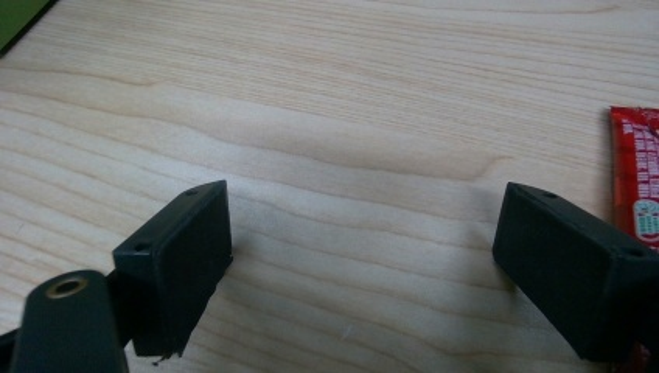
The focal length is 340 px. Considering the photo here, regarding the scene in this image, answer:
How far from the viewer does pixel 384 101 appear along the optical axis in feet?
0.424

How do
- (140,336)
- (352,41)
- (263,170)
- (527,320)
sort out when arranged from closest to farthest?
(140,336) < (527,320) < (263,170) < (352,41)

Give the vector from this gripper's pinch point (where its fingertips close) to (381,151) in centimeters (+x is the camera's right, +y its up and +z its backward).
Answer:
(1.0, 1.9, -0.6)

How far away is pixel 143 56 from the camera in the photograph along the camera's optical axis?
5.58 inches

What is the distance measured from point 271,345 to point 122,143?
0.088m

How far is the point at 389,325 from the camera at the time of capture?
0.303ft

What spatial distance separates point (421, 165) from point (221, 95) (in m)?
0.080

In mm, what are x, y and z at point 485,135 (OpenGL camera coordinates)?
(57, 18, -122)

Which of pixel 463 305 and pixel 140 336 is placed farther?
pixel 463 305

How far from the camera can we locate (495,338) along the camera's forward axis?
0.298ft

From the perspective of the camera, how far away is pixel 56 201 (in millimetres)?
110

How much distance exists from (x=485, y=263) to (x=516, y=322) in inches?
0.68

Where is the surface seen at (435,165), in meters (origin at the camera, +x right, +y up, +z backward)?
(0.037, 0.007, -0.116)

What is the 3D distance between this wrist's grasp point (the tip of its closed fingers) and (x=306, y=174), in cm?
1.9

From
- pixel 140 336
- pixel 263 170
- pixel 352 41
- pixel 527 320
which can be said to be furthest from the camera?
pixel 352 41

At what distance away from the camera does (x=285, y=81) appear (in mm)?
134

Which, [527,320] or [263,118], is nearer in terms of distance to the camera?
[527,320]

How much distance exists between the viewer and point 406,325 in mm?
92

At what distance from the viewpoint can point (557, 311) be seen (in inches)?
2.79

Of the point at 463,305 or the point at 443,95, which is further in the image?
the point at 443,95

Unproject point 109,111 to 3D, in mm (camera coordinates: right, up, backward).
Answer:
(-84, 29, -128)

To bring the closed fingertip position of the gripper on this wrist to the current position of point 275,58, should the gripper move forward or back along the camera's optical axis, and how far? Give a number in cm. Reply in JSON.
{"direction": "forward", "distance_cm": 2.8}

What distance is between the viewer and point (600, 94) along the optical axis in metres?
0.131

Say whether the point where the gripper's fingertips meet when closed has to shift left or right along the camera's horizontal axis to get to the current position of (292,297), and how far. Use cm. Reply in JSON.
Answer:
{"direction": "left", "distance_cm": 1.9}

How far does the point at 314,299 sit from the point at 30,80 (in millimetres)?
145

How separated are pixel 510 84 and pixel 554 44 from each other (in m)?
0.034

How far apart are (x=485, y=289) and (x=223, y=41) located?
139 mm
